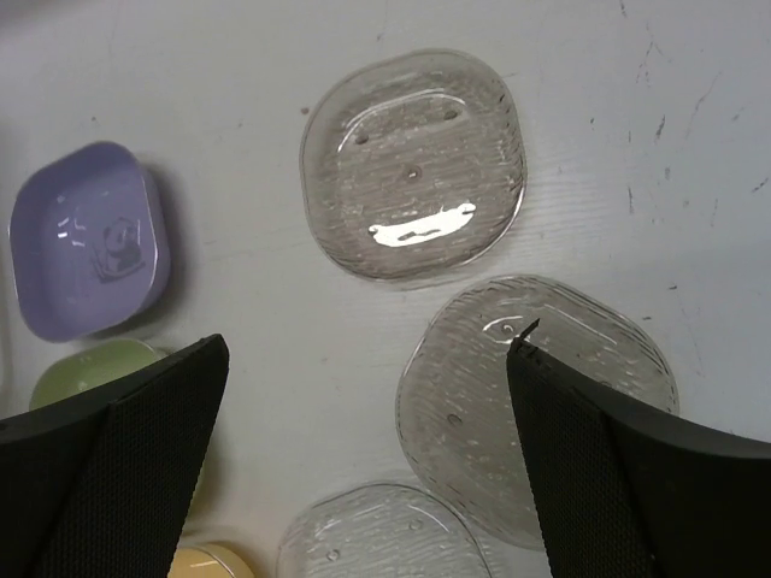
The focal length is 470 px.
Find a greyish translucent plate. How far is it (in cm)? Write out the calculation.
Pixel: (413, 155)
Opposite edges: (302, 185), (522, 145)
Span in pixels = sqrt((522 - 302)^2 + (185 - 145)^2) = 224 px
True span ≈ 15.2 cm
Distance from the camera = focal length * true span / span in pixels = 470 * 15.2 / 224 = 31.9 cm
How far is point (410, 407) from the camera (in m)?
0.305
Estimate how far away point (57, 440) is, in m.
0.073
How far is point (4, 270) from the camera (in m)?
0.430
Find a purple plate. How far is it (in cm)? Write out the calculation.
Pixel: (89, 247)
Opposite edges: (67, 155), (106, 328)
Span in pixels = sqrt((106 - 67)^2 + (328 - 155)^2) = 177 px
True span ≈ 14.1 cm
Distance from the camera = focal length * true span / span in pixels = 470 * 14.1 / 177 = 37.4 cm
